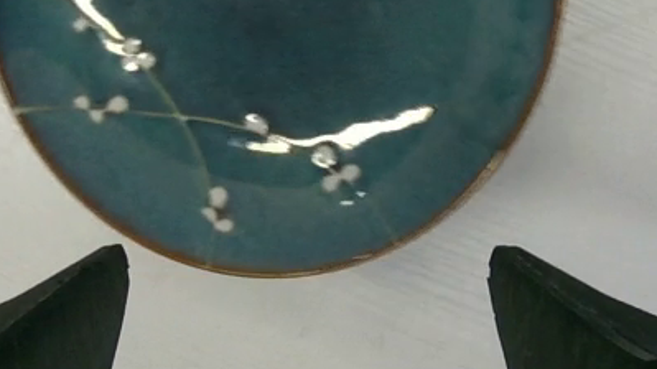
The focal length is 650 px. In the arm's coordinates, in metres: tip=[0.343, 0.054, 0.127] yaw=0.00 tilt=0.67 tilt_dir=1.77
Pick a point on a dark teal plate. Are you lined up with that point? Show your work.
Dark teal plate: pixel (274, 10)
Where the gripper would land if it went straight down: (350, 171)
Offset right in the picture ≈ -0.031 m
Offset up in the picture ≈ 0.062 m
Picture right, in the arm's axes = (cos(yaw), sin(yaw)) = (cos(0.00), sin(0.00)) = (1.000, 0.000)
Picture up, in the arm's axes = (-sin(yaw), cos(yaw)) = (0.000, 1.000)
Move = offset right · picture right + offset up · picture up = -0.031 · (1.000, 0.000) + 0.062 · (0.000, 1.000) = (-0.031, 0.062) m
New position = tip + move = (0.343, 0.054) + (-0.031, 0.062) = (0.312, 0.116) m
Length of the move = √((-0.031)² + 0.062²) = 0.069 m
Lined up (within 0.02 m)? 0.069 ≥ 0.02, so no
